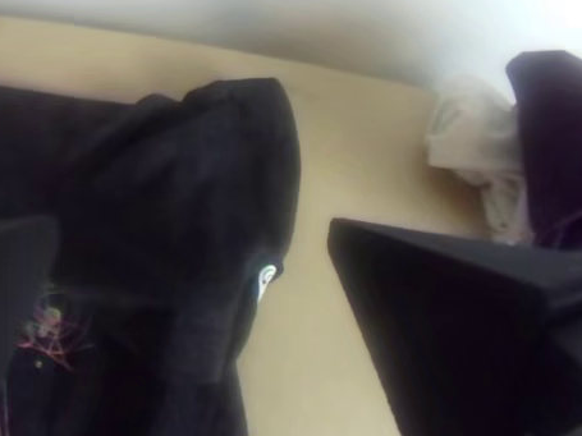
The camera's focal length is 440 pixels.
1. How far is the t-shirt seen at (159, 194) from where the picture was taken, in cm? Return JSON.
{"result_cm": 24}
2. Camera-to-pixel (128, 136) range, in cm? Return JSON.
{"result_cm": 26}
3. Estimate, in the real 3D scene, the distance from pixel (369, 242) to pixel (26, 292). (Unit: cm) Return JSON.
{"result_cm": 8}
